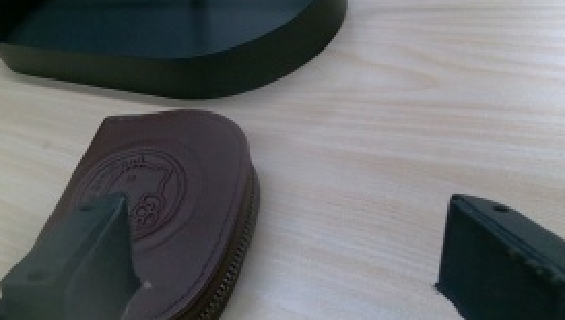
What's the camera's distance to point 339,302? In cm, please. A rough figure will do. 16 cm
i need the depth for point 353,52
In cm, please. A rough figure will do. 26 cm
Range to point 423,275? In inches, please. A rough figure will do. 6 in
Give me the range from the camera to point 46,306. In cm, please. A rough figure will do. 6 cm
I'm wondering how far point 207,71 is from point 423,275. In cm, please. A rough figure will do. 15 cm
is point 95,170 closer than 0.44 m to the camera Yes
